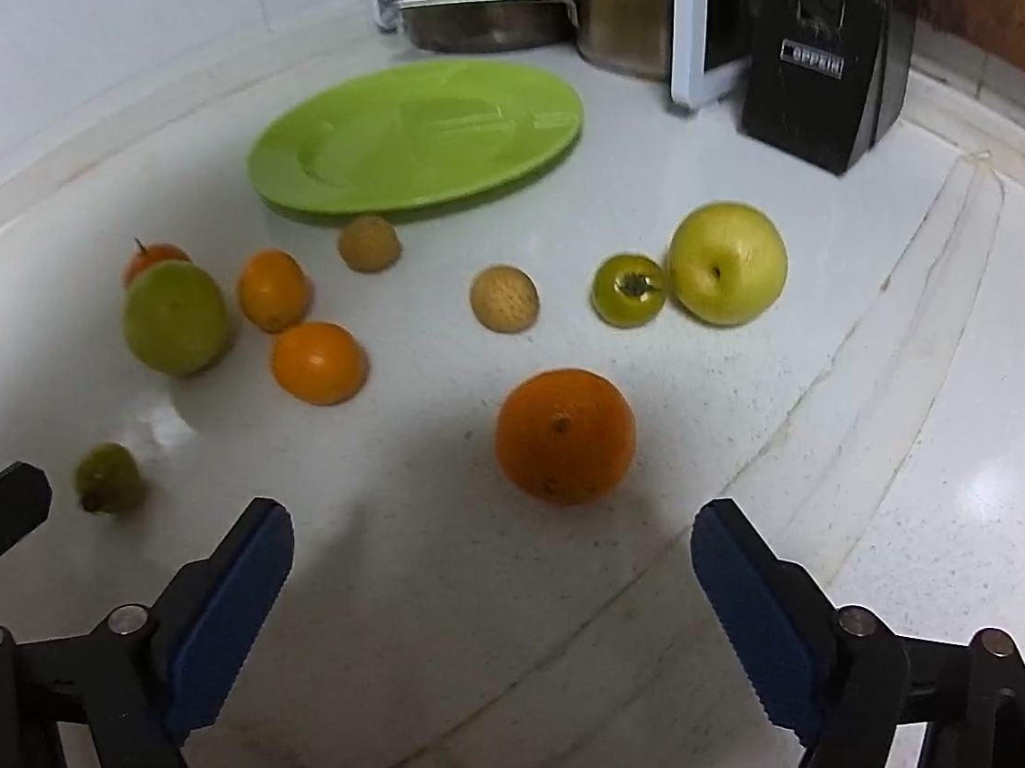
Seen from the camera, the small green tomato at (628, 290) lies at a depth of 21 cm.
The small green tomato at (628, 290) has a width of 3 cm.
From the viewpoint of this photo, the smooth orange at (274, 290) is 23 cm away.
Looking at the knife block at (826, 85) and the green plate at (421, 135), the camera sits closer to the knife block.
